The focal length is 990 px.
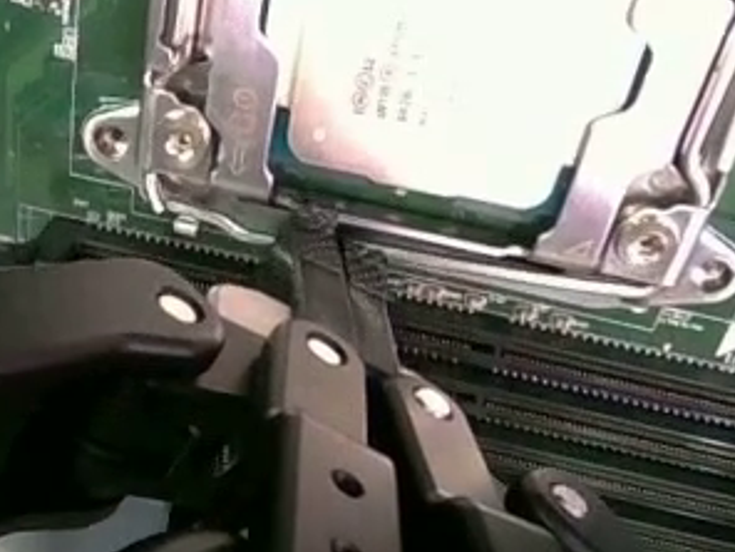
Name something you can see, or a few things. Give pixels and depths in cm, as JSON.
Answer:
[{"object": "cpu", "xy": [460, 26], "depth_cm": 13.3}]

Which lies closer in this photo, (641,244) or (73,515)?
(73,515)

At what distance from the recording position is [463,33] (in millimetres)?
134

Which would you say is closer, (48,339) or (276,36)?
(48,339)

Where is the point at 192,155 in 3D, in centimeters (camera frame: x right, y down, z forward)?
(-2.6, -1.8, 14.7)

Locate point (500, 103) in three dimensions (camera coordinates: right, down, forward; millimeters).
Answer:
(17, -23, 138)

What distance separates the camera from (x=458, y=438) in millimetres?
120

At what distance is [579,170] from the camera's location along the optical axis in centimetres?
14.2

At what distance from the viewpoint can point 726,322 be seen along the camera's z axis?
160 millimetres

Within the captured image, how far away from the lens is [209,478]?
10.8cm

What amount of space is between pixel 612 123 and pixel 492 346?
0.043 meters

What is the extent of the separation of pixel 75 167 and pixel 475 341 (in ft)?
0.233

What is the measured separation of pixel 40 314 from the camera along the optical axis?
0.094m

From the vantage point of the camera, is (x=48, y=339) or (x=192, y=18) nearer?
(x=48, y=339)

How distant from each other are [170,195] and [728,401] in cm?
9.6

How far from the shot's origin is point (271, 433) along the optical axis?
3.80 inches

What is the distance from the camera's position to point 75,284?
0.102 m

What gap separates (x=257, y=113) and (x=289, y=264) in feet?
0.073
